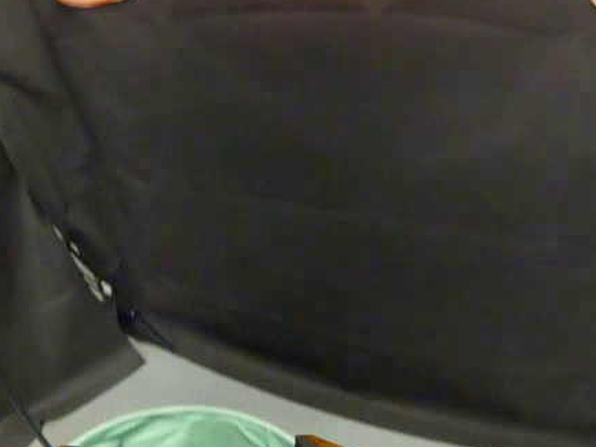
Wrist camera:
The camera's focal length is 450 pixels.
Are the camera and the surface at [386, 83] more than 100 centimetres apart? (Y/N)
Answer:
N
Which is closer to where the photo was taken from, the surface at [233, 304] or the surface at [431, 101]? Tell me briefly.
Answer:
The surface at [431, 101], by the look of it.
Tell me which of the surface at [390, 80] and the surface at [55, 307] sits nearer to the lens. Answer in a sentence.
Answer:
That's the surface at [390, 80].
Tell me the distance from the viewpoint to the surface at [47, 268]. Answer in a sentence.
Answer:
It's 97.4 centimetres away.
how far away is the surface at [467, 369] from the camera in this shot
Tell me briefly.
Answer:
Approximately 91.2 centimetres.
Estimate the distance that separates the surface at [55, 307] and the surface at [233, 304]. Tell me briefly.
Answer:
Around 46.4 centimetres.
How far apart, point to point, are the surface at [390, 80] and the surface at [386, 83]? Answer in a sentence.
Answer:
The distance is about 0.9 centimetres.
